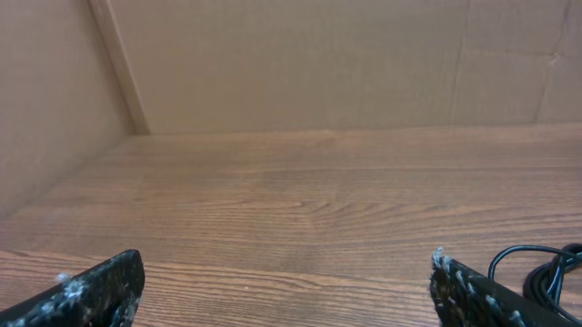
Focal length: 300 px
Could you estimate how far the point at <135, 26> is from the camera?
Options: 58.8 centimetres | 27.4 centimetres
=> 58.8 centimetres
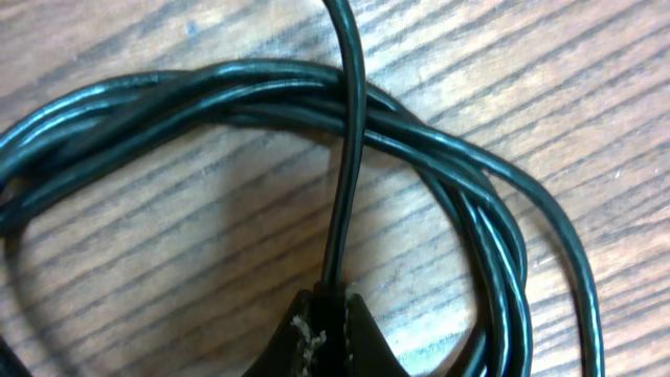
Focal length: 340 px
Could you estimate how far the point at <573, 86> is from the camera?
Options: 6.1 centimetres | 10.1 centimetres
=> 10.1 centimetres
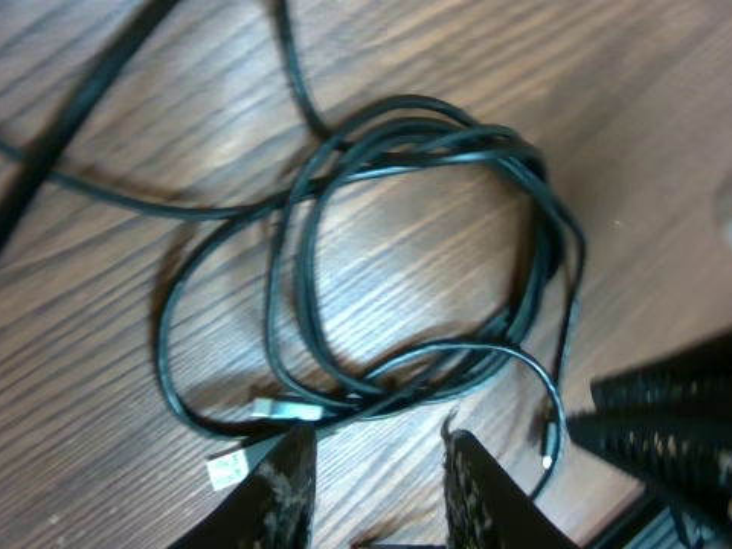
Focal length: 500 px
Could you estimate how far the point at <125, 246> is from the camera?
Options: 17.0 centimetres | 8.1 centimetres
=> 17.0 centimetres
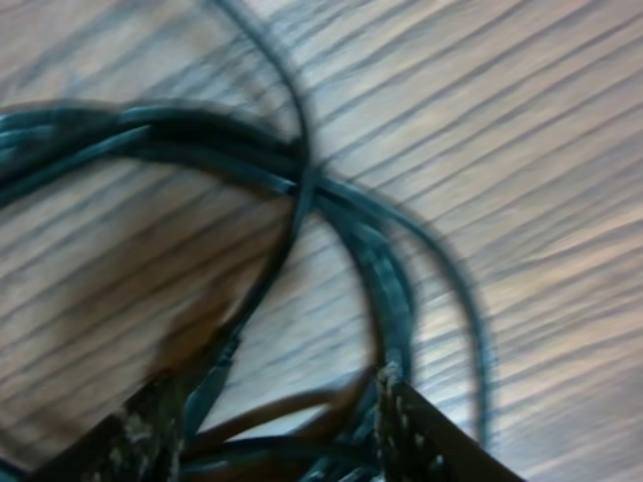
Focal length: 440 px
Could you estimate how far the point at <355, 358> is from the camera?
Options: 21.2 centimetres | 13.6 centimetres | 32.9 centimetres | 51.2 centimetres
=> 13.6 centimetres
